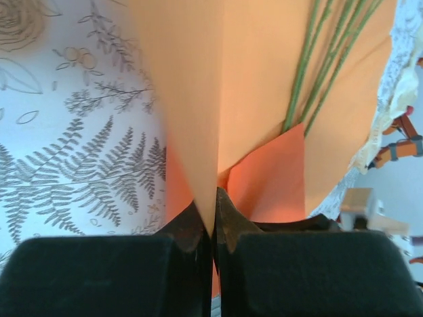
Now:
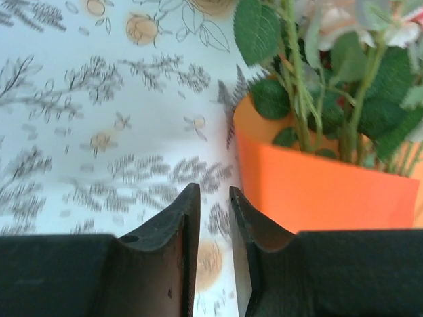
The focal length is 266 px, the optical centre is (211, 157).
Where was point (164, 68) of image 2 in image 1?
out of view
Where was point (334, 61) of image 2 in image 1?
out of view
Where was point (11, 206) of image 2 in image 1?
out of view
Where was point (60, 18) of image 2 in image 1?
out of view
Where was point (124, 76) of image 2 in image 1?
out of view
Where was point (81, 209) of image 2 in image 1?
out of view
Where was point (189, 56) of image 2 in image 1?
out of view
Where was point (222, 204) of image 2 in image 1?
out of view
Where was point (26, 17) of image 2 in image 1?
out of view
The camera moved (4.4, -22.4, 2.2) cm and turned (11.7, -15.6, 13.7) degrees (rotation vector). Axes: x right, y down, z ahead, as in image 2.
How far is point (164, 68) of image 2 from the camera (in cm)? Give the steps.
In image 1: out of view, so can't triangulate
Depth by eye: about 16.5 cm
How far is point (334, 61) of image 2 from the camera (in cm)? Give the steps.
In image 1: out of view, so can't triangulate
Depth by eye: about 19.0 cm
